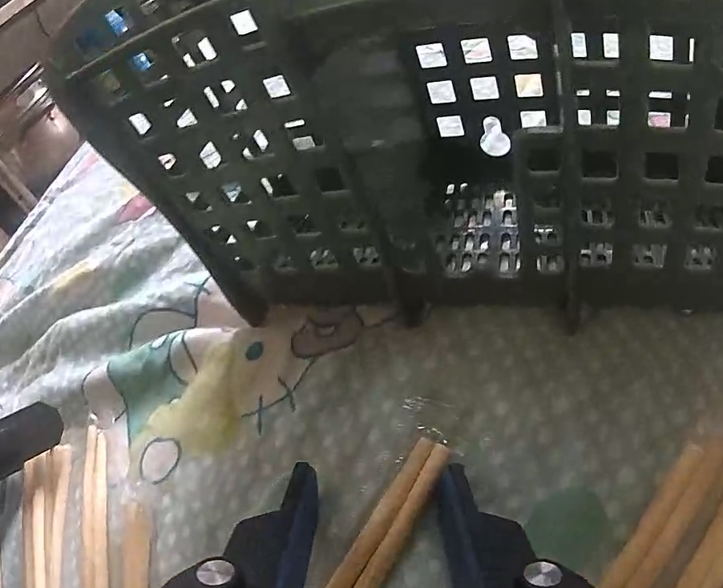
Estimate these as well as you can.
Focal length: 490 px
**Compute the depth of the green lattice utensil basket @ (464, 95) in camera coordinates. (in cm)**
16.9 cm

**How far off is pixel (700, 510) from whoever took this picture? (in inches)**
3.7 in

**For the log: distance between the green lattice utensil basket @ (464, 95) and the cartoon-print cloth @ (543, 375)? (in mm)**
104 mm

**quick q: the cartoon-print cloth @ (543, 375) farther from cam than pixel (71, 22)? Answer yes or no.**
yes

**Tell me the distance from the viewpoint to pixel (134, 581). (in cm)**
12.9 cm

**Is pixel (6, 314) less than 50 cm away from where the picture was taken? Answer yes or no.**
yes

